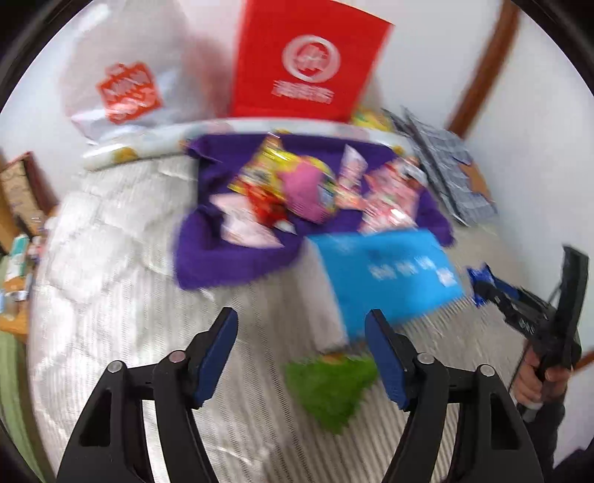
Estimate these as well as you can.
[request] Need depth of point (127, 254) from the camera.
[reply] 0.191 metres
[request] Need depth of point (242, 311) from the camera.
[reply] 0.194 metres
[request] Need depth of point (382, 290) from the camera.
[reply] 0.169 metres
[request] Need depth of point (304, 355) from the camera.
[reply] 0.185 metres
